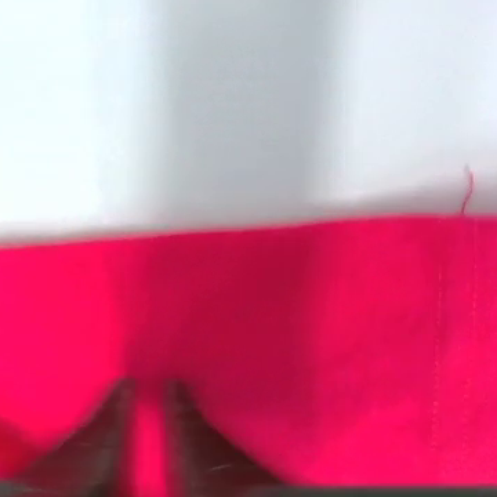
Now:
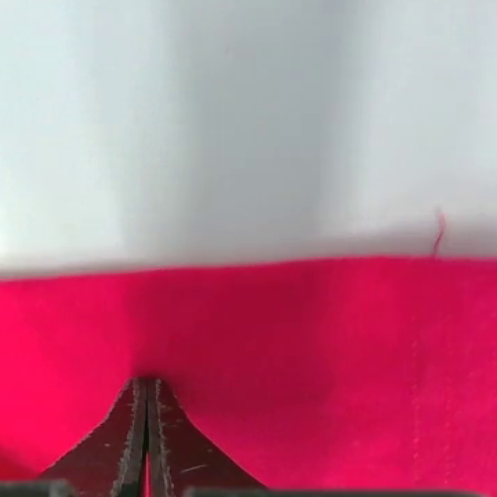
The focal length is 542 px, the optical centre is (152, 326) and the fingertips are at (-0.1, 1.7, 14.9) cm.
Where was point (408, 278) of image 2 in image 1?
[434, 237]
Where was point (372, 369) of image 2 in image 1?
[391, 333]
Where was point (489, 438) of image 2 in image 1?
out of view
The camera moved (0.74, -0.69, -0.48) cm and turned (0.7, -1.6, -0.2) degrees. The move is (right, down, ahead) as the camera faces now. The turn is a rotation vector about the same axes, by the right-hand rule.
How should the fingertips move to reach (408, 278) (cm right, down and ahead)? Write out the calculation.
In image 1: (434, 237)
Lens distortion: small
Without the rotation = (434, 237) rotated by (-0.7, 1.6, 0.2) degrees = (453, 244)
Disparity in x = 453 − 408 = 45 px
Pixels from centre = 453 − 152 = 301 px
Depth = (focal length × move right − pixels from centre × move ahead) ÷ disparity = (542 × 0.74 − 301 × (-0.48)) ÷ 45 = (401.08 − (-144.48)) ÷ 45 = 545.56 ÷ 45 = 12.1 cm
Right of the camera = (x − centre x) × depth ÷ focal length = (408 − 152) × 12.1 ÷ 542 = 5.7 cm
Down from the camera = (y − centre y) × depth ÷ focal length = (278 − 326) × 12.1 ÷ 542 = -1.1 cm
Offset = (right, down, depth) − fingertips = (5.7, -1.1, 12.1) − (-0.1, 1.7, 14.9) = (5.8, -2.8, -2.8) cm
If I closed now, would that point be between the fingertips? no
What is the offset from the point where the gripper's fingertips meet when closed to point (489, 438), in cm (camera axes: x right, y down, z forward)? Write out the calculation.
In image 1: out of view, so can't triangulate
Depth by eye ≈ 13.0 cm
Right of the camera = (x − centre x) × depth ÷ focal length = (489 − 152) × 13.0 ÷ 542 = 8.1 cm
Down from the camera = (y − centre y) × depth ÷ focal length = (438 − 326) × 13.0 ÷ 542 = 2.7 cm
Offset = (right, down, depth) − fingertips = (8.1, 2.7, 13.0) − (-0.1, 1.7, 14.9) = (8.2, 1.0, -1.9) cm
If I closed now, would that point be between the fingertips? no
